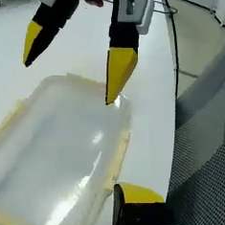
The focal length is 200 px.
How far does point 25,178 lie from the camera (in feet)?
0.672

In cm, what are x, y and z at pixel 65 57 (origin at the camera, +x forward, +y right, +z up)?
(38.8, -9.2, 10.9)

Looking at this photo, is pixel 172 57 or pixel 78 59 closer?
pixel 78 59

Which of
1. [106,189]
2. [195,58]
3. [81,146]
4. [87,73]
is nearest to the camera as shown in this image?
[106,189]

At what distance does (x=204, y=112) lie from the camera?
316 mm

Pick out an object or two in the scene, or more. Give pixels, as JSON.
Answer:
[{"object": "clear food container", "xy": [51, 158]}]

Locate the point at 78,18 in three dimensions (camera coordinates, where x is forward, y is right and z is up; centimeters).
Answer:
(55.5, -8.7, 27.8)

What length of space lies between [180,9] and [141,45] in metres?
4.737

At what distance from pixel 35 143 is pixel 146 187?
0.489 feet

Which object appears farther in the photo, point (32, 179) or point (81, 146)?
point (81, 146)

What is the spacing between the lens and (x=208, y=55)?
107.99 inches

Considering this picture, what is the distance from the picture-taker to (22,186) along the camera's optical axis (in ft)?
0.648

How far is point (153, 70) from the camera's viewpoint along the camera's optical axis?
41.7 centimetres

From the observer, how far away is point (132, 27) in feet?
0.498

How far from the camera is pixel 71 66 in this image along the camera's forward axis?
37.1 centimetres

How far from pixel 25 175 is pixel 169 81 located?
31.5 centimetres

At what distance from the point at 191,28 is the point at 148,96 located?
377.0cm

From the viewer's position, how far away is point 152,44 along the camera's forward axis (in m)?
0.508
